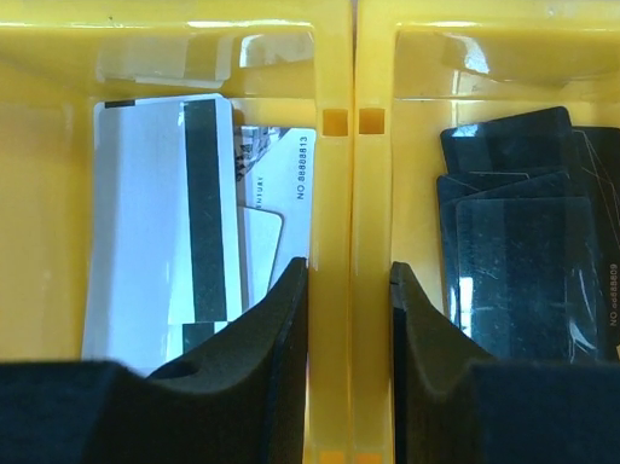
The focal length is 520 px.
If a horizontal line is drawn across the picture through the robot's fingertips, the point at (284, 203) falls above it.
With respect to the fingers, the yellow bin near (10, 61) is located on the left.
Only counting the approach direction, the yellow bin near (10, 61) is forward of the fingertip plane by 0.054 m.
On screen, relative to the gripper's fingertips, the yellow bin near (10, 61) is higher.
